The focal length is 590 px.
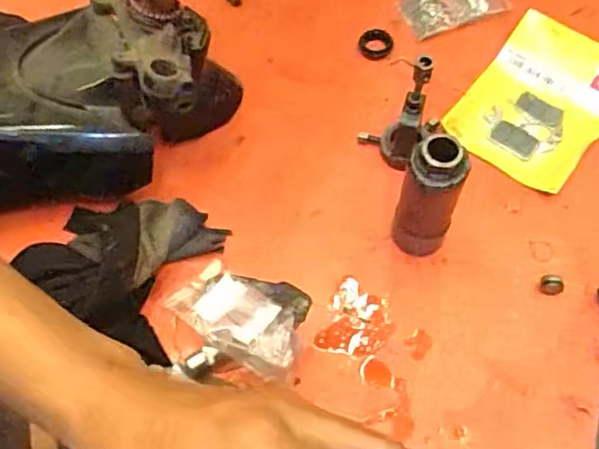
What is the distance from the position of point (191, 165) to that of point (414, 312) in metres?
0.286

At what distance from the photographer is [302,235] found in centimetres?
61.7

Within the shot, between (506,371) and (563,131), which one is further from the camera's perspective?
(563,131)

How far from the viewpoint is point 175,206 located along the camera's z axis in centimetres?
60.5

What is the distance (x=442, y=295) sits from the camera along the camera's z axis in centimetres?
58.0

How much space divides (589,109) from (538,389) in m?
0.334

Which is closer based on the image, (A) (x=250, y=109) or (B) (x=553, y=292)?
(B) (x=553, y=292)

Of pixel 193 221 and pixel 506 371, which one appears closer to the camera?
pixel 506 371

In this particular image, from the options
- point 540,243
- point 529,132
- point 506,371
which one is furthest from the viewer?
point 529,132

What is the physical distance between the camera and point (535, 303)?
1.880 ft

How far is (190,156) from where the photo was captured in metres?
0.662

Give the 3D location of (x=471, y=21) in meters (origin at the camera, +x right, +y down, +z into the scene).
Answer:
(0.217, -0.256, 0.740)

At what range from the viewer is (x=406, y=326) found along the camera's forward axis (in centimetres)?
56.8

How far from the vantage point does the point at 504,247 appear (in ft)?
1.962

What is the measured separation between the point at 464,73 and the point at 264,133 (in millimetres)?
248

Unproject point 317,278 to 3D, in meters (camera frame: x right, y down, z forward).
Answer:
(0.018, 0.054, 0.589)

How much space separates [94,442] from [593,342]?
46.9cm

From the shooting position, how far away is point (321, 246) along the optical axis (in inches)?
23.96

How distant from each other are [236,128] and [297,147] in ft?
0.249

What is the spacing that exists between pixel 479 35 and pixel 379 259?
12.94 inches

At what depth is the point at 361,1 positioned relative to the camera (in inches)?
30.73

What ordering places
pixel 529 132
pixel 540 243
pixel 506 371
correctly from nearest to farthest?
pixel 506 371, pixel 540 243, pixel 529 132

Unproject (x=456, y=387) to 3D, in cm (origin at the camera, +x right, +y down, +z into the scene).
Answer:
(14.4, 14.9, 54.1)
